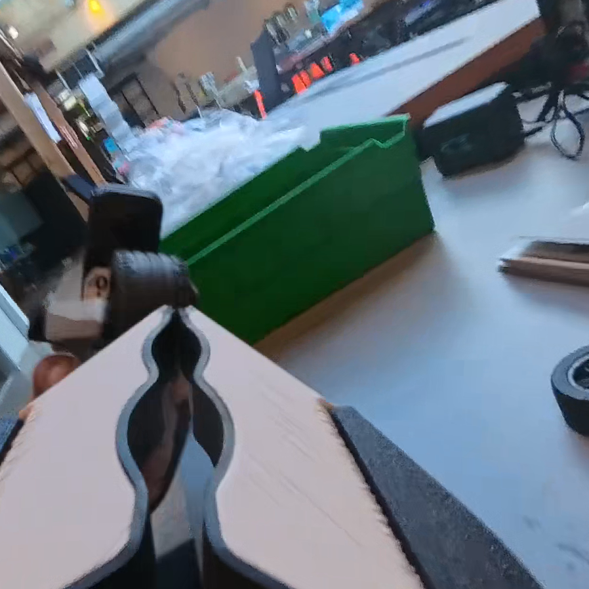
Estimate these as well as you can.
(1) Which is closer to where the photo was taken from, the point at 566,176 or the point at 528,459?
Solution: the point at 528,459
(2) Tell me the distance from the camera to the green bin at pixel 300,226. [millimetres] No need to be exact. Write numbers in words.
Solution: four hundred eighty millimetres
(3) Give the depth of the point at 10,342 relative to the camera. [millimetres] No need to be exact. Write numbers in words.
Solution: four thousand four hundred twenty-three millimetres
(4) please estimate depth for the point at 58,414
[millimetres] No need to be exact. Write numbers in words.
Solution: eighty-seven millimetres
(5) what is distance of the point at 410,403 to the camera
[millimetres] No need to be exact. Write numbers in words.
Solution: three hundred thirty millimetres
